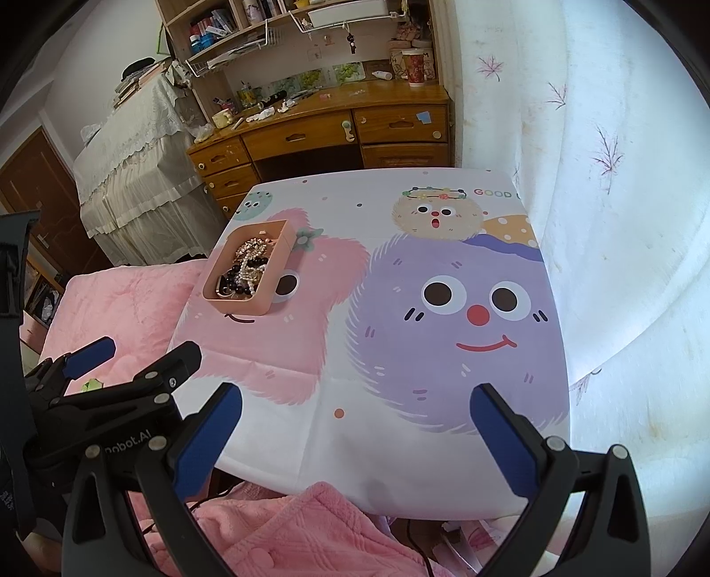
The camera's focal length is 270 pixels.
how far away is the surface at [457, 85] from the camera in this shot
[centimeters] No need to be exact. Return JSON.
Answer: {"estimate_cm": 55}
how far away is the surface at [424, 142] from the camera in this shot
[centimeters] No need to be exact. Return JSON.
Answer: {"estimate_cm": 85}
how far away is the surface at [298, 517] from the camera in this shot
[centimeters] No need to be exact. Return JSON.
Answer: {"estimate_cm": 19}
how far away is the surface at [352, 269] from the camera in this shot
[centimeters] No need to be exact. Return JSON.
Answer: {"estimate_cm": 43}
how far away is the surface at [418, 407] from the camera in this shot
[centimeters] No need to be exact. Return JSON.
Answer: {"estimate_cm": 30}
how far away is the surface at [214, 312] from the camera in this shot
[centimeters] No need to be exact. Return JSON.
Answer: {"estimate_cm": 45}
